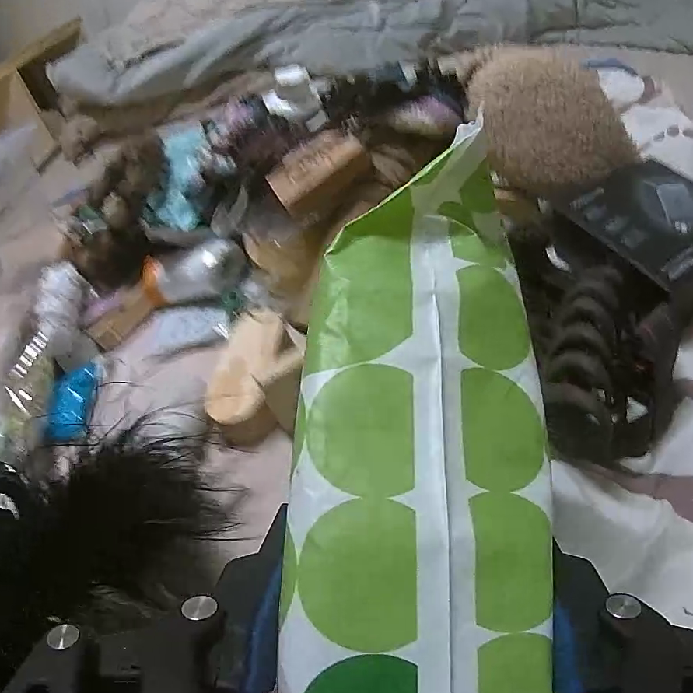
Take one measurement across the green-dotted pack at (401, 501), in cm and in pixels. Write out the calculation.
Real size ≈ 5.0 cm
Edges: (288, 511), (550, 490)
Size in the image = √((550 - 288)² + (511 - 490)²) = 263 px
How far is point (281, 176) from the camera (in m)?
0.302
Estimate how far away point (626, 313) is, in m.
0.212
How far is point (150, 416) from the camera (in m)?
0.300
